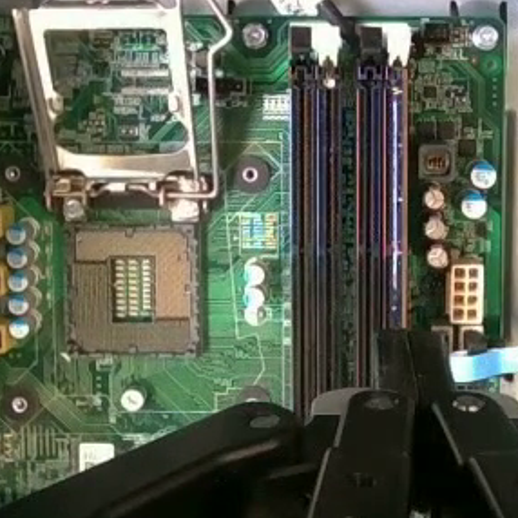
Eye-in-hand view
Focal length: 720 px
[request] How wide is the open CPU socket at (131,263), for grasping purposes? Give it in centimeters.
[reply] 4.0 centimeters
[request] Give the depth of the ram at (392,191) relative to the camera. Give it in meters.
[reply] 0.216 meters
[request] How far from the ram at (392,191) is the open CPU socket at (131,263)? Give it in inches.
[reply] 3.4 inches
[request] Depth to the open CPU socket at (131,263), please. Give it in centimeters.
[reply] 22.6 centimeters
